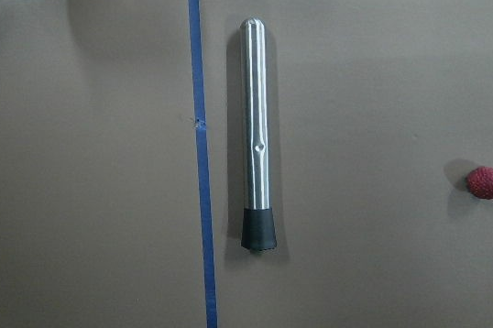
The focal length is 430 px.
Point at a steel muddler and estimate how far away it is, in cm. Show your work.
Location: (256, 136)
Edges: (257, 19), (258, 252)
Span in pixels = √((258 − 257)² + (252 − 19)²) = 233 px
Physical span ≈ 20.7 cm
Depth = focal length × physical span ÷ span in pixels = 430 × 20.7 ÷ 233 = 38.2 cm
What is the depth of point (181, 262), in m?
0.395
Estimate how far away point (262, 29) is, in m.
0.388
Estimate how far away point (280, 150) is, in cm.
40.2
